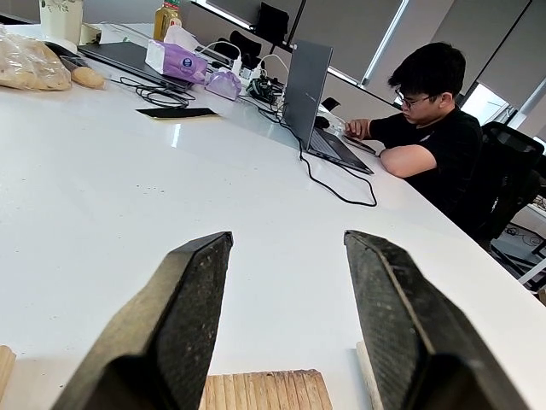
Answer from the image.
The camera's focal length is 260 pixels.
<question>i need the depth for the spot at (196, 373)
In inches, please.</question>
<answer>I'd estimate 2.6 inches.</answer>
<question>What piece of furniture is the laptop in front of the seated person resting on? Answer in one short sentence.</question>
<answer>The laptop is on the white table.</answer>
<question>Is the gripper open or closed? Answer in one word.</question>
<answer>Open</answer>
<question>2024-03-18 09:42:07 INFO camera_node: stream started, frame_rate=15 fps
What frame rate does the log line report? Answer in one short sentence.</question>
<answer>The log line reports a frame rate of 15 fps.</answer>
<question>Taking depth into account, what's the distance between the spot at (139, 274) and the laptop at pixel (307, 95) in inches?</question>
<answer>Roughly 25.7 inches in a straight line.</answer>
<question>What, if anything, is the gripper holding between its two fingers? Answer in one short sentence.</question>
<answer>The gripper isn't holding anything.</answer>
